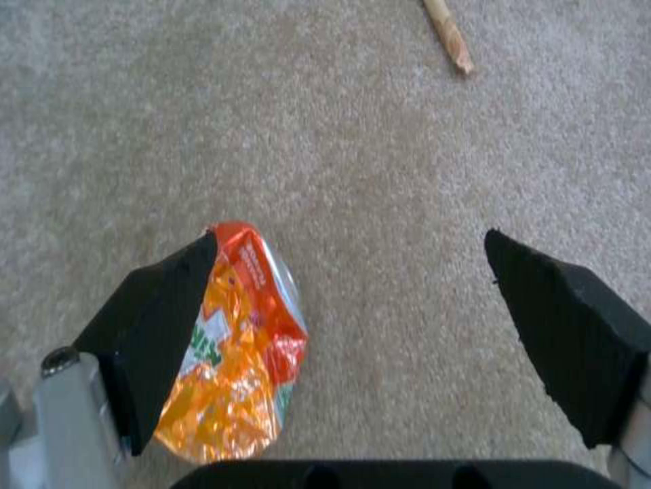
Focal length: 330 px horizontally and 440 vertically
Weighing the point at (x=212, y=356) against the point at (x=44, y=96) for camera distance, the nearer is the point at (x=212, y=356).
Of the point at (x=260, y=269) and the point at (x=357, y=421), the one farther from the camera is the point at (x=357, y=421).
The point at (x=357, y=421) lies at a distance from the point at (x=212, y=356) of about 3.6 inches.
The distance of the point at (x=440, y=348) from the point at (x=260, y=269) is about 4.9 inches.
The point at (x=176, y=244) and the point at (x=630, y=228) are 12.9 inches apart.
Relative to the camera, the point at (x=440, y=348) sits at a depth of 8.3 inches.
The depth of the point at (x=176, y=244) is 8.4 inches.
